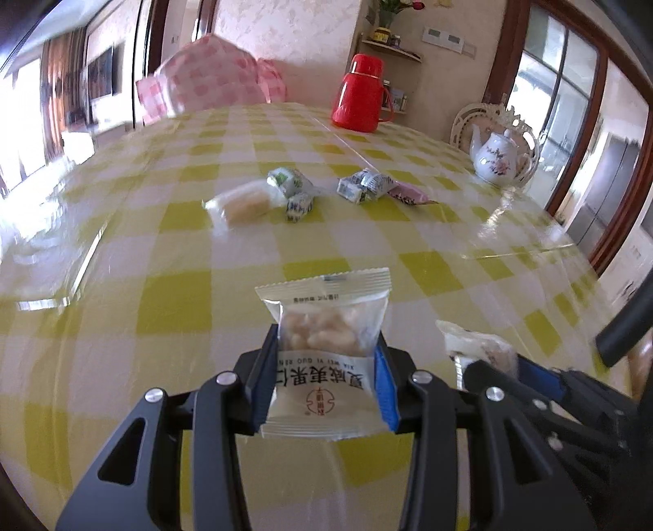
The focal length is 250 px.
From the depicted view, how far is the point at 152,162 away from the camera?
0.315m

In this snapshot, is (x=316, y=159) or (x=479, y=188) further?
(x=479, y=188)

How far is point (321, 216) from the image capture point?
26.4cm

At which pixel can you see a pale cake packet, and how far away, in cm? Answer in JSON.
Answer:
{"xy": [241, 206], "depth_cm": 23.0}

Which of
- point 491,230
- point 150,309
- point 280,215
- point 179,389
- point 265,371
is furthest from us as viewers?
point 491,230

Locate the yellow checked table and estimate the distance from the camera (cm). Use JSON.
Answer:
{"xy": [172, 302], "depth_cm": 15.4}

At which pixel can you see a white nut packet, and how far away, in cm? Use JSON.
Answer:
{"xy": [325, 360], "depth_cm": 10.1}

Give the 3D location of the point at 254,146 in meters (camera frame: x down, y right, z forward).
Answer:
(-0.220, -0.129, 0.402)

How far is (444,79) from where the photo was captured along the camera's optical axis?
1.021 metres

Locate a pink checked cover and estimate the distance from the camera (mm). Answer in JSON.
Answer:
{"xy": [208, 88], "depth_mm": 838}

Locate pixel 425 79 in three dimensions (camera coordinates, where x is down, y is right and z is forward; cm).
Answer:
(-110.3, 57.5, 106.6)

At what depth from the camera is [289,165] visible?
0.356 metres

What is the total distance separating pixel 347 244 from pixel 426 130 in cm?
144.1

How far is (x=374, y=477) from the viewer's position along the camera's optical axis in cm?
9.9

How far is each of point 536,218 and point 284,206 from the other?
66.0cm

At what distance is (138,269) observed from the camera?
16.6 centimetres

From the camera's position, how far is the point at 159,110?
0.768 meters

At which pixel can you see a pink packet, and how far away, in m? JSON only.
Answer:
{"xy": [408, 196], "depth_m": 0.322}

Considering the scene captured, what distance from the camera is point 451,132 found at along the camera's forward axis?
116.9cm

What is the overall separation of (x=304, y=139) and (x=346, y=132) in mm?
184

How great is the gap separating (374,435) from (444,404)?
0.248ft

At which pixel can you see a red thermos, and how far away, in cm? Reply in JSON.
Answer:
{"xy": [359, 98], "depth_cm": 56.8}

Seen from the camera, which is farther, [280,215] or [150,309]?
[280,215]
